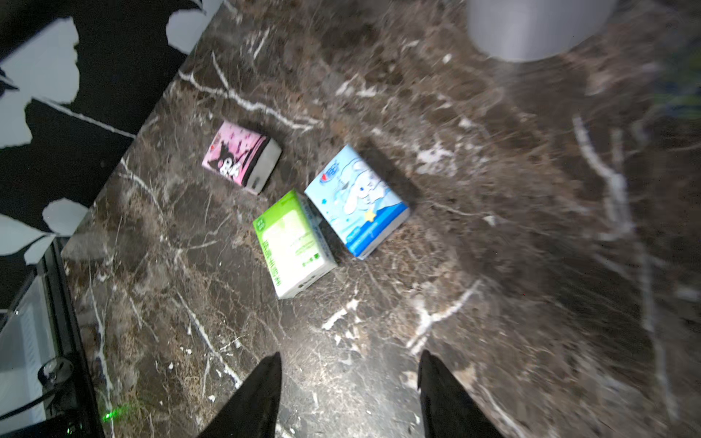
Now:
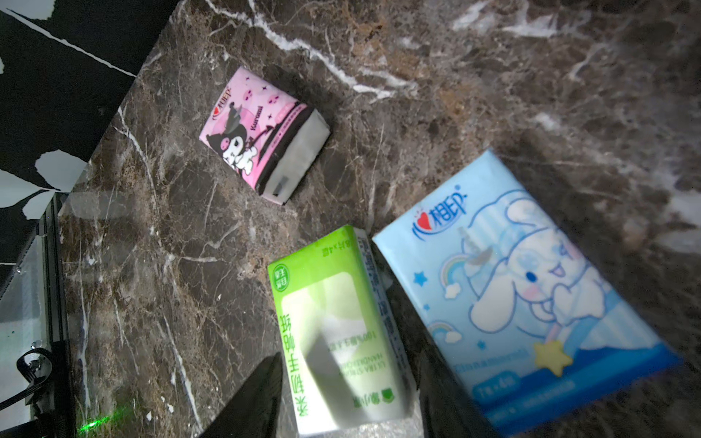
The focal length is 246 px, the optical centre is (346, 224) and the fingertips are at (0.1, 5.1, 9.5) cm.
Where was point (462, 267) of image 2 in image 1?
[339, 192]
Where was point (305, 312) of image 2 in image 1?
[275, 234]
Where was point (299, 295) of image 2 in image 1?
[271, 228]
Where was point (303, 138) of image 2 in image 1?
[266, 155]
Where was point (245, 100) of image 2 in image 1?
[230, 138]
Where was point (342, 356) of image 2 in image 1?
[295, 247]
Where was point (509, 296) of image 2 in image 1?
[355, 198]
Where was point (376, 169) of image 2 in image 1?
[308, 166]
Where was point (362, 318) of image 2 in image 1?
[302, 227]
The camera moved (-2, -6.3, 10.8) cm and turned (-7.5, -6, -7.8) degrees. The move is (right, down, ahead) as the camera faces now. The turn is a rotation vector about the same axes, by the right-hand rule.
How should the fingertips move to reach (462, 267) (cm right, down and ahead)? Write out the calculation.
Same point in image 1: (339, 192)
Lens distortion: small
With the camera's turn undone = (339, 192) rotated by (7.5, 6, 7.8) degrees = (372, 159)
Shift in y = 159 - 267 = -108 px
Pixels from centre = 159 - 224 = -65 px
Depth = (focal length * move down - pixels from centre * move ahead) / shift = (246 * (-6.3) - (-65) * 10.8) / (-108) = (-1549.8 - (-702)) / (-108) = -847.8 / (-108) = 7.8 cm
Right of the camera = (x - centre x) * depth / focal length = (462 - 346) * 7.8 / 246 = 3.7 cm
Down from the camera = (y - centre y) * depth / focal length = (267 - 224) * 7.8 / 246 = 1.4 cm
Offset = (right, down, depth) - fingertips = (3.7, 1.4, 7.8) - (0.1, 5.1, 9.5) = (3.6, -3.7, -1.7) cm
Between the fingers? no
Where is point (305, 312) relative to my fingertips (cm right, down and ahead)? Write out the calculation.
Same point in image 1: (275, 234)
Lens distortion: small
With the camera's turn undone = (275, 234) rotated by (7.5, 6, 7.8) degrees = (303, 194)
Shift in y = 194 - 312 = -118 px
Pixels from centre = 194 - 224 = -30 px
Depth = (focal length * move down - pixels from centre * move ahead) / shift = (246 * (-6.3) - (-30) * 10.8) / (-118) = (-1549.8 - (-324)) / (-118) = -1225.8 / (-118) = 10.4 cm
Right of the camera ≈ -1.8 cm
Down from the camera ≈ 3.4 cm
Offset = (right, down, depth) - fingertips = (-1.8, 3.4, 10.4) - (0.1, 5.1, 9.5) = (-1.9, -1.7, 0.9) cm
Between the fingers? maybe
